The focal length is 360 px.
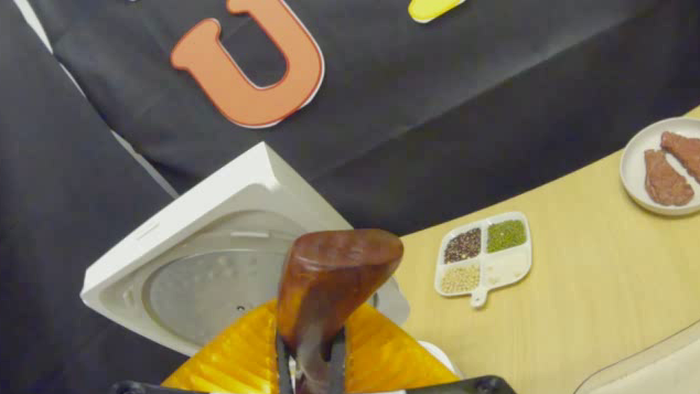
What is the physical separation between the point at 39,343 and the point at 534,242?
1.176 meters

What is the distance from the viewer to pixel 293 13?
57.2 centimetres

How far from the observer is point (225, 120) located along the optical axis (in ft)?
2.320

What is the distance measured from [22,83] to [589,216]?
117.9 cm

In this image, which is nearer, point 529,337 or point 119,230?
point 529,337

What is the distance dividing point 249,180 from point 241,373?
107 mm

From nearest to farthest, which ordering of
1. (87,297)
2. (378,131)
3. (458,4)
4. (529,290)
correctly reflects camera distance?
1. (87,297)
2. (529,290)
3. (458,4)
4. (378,131)

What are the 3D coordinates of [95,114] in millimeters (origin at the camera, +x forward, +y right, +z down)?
(613, -555, -193)

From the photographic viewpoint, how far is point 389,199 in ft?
2.415

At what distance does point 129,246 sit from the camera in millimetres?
199

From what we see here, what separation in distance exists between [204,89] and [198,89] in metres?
0.015

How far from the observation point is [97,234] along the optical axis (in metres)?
0.694

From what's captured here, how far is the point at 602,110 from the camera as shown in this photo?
20.58 inches

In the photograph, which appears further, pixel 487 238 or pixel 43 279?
pixel 43 279

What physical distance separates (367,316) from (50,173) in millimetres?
869

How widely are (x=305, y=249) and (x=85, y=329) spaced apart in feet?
3.524

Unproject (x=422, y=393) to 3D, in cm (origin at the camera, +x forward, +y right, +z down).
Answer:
(7.4, 1.9, 5.5)

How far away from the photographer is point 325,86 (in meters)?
0.639

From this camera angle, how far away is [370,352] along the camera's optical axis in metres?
0.104

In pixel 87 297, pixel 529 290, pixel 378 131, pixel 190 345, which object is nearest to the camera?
pixel 87 297

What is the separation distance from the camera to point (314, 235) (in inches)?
3.60

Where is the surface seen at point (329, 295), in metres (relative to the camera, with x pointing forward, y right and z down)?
(0.089, -0.005, 0.029)

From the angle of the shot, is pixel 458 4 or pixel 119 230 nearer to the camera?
pixel 458 4
